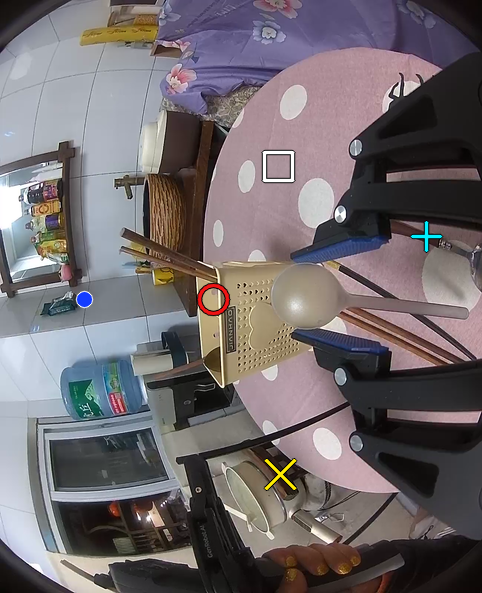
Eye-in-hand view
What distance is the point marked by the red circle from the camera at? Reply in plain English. From the lens, the point marked by the red circle is about 29.2 centimetres away.
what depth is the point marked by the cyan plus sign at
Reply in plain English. Seen from the camera, the point marked by the cyan plus sign lies at a depth of 15.6 centimetres.
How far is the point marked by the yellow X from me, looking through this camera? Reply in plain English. The photo places the point marked by the yellow X at a depth of 44.9 centimetres.
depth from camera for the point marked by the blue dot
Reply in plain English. The estimated depth of the point marked by the blue dot from the camera is 96.1 centimetres.
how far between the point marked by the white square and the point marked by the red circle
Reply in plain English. Measured point to point, the point marked by the white square and the point marked by the red circle are 24.5 centimetres apart.
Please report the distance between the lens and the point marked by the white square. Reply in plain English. The distance between the lens and the point marked by the white square is 33.2 centimetres.
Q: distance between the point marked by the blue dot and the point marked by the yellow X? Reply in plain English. The point marked by the yellow X lies at a distance from the point marked by the blue dot of about 111.9 centimetres.
